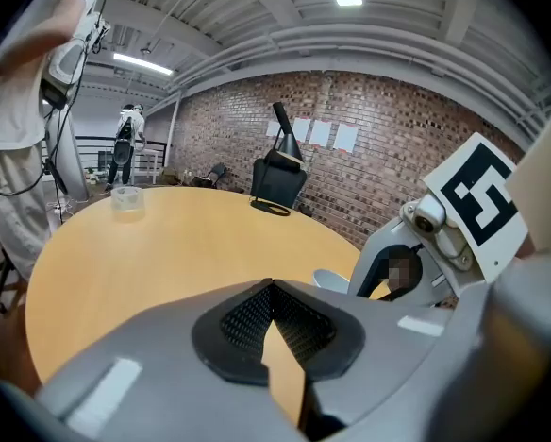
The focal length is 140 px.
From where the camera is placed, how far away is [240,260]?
0.316m

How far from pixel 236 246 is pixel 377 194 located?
1.523 metres

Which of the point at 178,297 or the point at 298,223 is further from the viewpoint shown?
the point at 298,223

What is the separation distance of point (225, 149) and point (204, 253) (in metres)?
2.453

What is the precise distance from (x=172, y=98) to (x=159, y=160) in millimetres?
1970

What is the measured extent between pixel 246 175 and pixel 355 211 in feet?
5.181

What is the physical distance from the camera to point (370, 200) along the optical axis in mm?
1334

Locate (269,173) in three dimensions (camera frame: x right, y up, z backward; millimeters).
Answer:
(-57, 448, -1287)

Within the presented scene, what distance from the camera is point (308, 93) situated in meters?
1.382

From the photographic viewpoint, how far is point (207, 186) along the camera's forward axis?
6.982ft

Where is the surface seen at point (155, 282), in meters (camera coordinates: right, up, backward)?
(-0.200, -0.108, -0.187)

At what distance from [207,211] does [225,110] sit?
8.610 feet

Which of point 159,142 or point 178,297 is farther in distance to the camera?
point 159,142

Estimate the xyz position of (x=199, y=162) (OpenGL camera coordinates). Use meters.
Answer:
(-1.628, 1.233, -2.672)

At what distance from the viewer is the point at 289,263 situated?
14.21 inches

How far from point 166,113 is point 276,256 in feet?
17.964

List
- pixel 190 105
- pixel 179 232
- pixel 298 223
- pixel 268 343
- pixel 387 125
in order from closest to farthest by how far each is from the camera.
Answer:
pixel 268 343 < pixel 179 232 < pixel 298 223 < pixel 387 125 < pixel 190 105

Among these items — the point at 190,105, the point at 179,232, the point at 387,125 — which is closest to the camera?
the point at 179,232

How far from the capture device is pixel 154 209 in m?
0.391

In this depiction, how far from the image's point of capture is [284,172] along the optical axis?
1.285 metres

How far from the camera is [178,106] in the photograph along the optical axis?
111.36 inches

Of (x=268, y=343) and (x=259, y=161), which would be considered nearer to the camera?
(x=268, y=343)

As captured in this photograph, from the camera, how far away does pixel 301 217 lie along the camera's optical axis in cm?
76.6
